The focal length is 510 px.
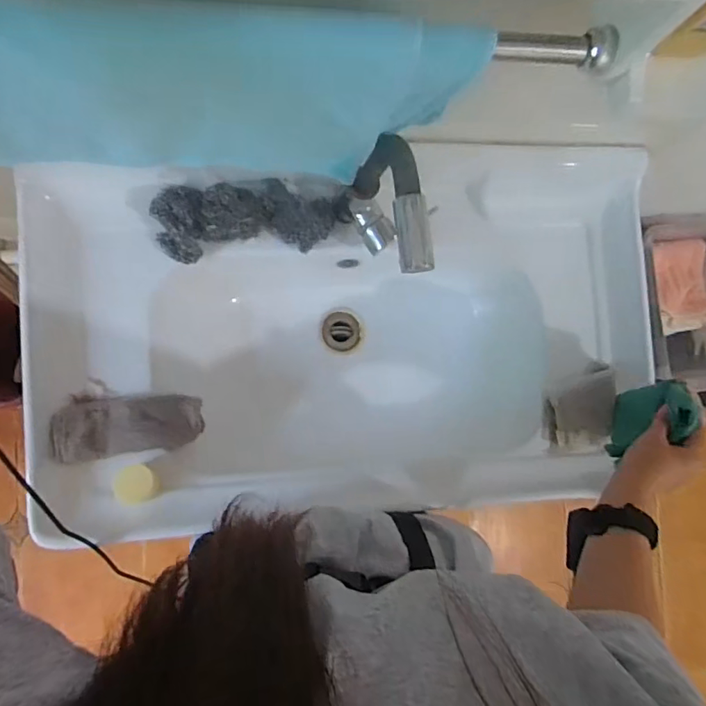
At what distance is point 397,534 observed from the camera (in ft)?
1.62

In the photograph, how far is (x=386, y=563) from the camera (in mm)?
457

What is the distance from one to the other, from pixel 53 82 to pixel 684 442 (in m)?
0.66

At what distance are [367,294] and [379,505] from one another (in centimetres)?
32.7

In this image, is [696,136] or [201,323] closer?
[201,323]

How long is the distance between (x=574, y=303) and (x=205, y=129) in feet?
1.88

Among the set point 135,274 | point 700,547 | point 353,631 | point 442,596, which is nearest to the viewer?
point 353,631

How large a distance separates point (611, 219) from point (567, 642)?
1.971 ft

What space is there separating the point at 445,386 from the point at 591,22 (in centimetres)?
48.1

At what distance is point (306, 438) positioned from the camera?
669 millimetres

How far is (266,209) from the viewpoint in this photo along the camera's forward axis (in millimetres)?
644

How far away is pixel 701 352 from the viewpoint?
42.47 inches

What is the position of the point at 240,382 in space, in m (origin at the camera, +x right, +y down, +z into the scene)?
(-0.156, 0.041, 0.696)

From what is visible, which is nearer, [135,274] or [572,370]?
[135,274]

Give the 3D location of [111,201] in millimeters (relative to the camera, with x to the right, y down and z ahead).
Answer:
(-291, -182, 607)

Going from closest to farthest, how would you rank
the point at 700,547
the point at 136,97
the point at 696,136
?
the point at 136,97 < the point at 696,136 < the point at 700,547

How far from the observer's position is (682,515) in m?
1.46

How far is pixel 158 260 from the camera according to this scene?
2.100ft

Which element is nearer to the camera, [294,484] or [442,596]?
[442,596]

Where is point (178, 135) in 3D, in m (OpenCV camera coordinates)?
(-0.144, -0.179, 0.420)

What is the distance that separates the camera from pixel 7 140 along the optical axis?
0.38 metres

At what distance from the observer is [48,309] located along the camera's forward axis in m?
0.58

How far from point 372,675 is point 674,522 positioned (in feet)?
5.06
